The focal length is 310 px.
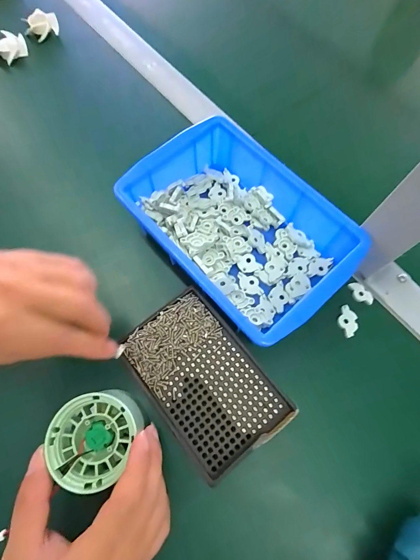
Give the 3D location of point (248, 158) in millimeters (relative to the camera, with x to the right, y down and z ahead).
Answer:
(40, -125, 315)

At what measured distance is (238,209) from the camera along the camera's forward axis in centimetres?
31.8

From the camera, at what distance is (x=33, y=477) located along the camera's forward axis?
20.9 cm

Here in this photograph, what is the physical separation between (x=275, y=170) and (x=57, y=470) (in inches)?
11.97

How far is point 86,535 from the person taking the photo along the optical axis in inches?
7.40

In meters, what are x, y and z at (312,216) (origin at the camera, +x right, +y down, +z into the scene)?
(0.099, -0.062, 0.296)

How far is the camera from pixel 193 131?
11.63 inches

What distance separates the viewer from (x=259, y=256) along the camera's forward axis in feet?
1.019

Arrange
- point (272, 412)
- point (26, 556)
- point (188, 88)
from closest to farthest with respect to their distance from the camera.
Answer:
point (26, 556)
point (272, 412)
point (188, 88)

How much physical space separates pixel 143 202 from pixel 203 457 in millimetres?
233

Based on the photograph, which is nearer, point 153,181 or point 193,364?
point 193,364

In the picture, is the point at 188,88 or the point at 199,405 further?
the point at 188,88

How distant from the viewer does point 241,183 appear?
342 mm

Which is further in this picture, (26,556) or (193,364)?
(193,364)

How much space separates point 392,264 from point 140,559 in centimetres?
33.0

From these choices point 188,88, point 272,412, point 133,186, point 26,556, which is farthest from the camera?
point 188,88

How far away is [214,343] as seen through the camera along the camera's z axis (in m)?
0.276

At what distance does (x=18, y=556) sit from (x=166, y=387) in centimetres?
13.6

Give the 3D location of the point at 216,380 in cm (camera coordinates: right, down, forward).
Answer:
(0.6, 8.7, 26.5)

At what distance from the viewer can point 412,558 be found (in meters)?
0.209

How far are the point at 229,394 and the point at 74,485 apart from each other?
12.9 cm

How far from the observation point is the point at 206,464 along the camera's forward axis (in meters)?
0.244

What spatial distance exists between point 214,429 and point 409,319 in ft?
0.696
